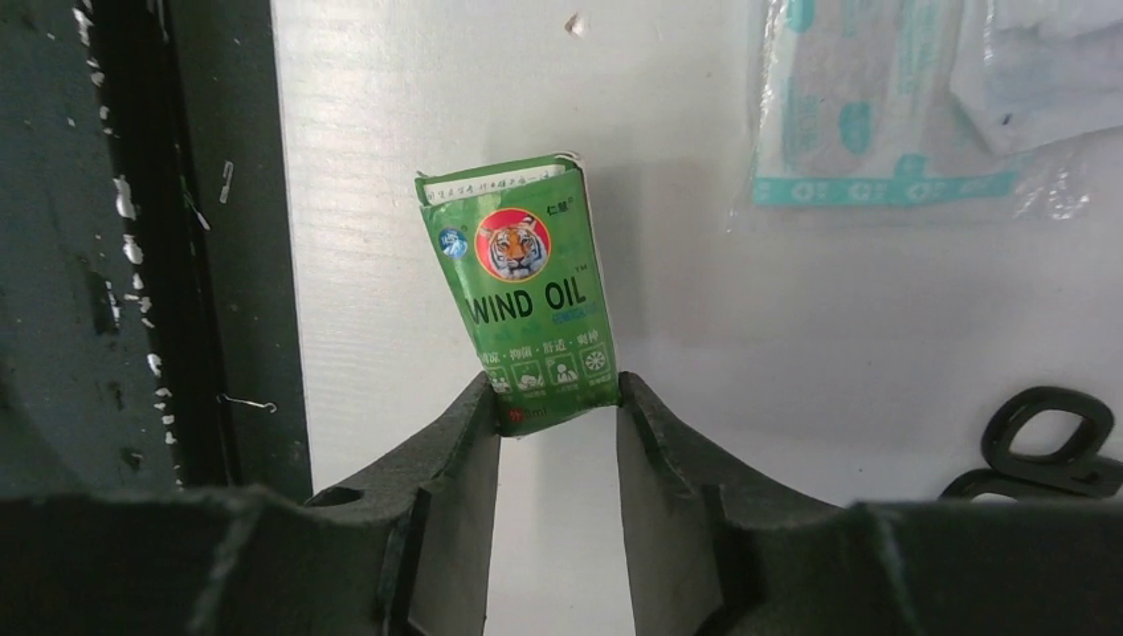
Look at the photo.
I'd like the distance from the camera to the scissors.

17.3 centimetres.

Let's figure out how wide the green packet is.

3.0 centimetres.

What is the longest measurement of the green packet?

5.7 centimetres.

